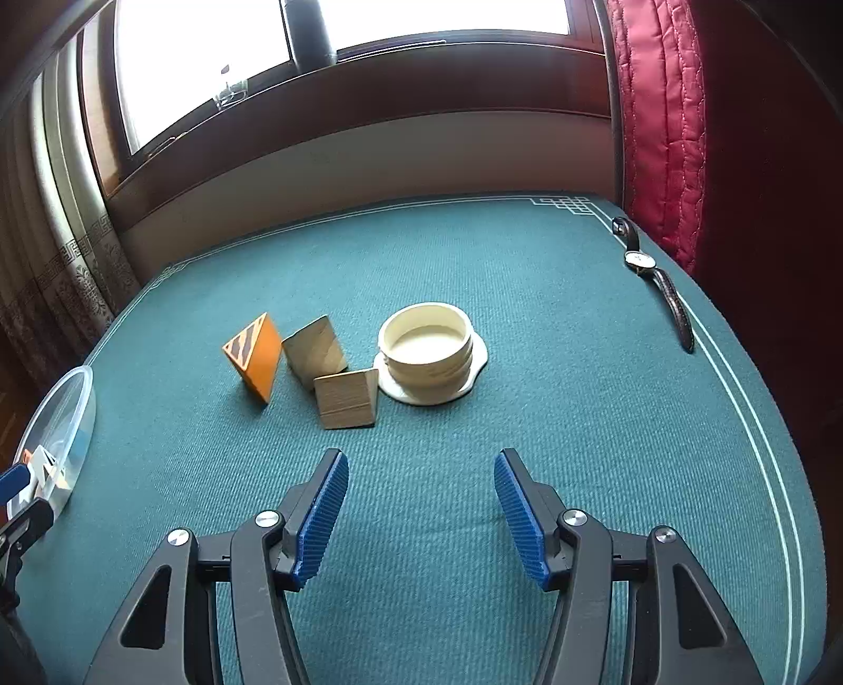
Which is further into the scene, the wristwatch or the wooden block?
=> The wristwatch lies farther out.
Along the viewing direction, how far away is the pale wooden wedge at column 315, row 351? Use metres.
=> About 0.167 m from the camera.
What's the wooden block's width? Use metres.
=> Close to 0.032 m.
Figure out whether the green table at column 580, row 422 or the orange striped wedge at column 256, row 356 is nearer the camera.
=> The green table is the nearer one.
